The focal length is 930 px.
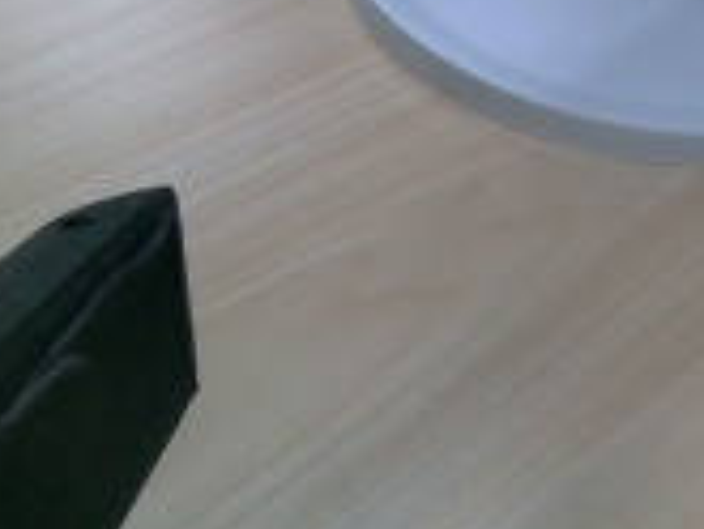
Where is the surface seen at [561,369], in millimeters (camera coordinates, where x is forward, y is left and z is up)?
(205, -47, -23)

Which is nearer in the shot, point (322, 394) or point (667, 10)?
point (322, 394)

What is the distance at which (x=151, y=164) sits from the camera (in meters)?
0.24

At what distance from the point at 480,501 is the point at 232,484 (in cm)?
4.9

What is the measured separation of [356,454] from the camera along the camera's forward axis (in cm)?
19.6

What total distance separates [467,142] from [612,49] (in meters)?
0.05

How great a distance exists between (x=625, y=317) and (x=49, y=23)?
18.4cm

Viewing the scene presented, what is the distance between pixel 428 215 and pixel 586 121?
0.05 metres

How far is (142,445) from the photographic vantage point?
0.09 metres

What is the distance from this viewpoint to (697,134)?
0.23m

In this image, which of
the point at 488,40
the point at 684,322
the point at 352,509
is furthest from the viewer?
the point at 488,40

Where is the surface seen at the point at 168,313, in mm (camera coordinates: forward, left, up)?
(94, 17, -4)

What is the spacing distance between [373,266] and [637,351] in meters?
0.07

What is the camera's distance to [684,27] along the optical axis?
25.7 centimetres

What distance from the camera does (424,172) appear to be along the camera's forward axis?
0.788 feet

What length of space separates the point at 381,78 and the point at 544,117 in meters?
0.05

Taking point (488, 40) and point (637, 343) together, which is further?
point (488, 40)

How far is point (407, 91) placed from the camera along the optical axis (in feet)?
0.85

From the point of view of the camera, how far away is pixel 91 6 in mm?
282

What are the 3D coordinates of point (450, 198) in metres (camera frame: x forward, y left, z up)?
(0.235, -0.025, 0.017)

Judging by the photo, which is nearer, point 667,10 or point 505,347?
point 505,347

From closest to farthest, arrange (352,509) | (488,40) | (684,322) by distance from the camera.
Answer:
(352,509), (684,322), (488,40)

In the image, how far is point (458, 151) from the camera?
0.799 feet
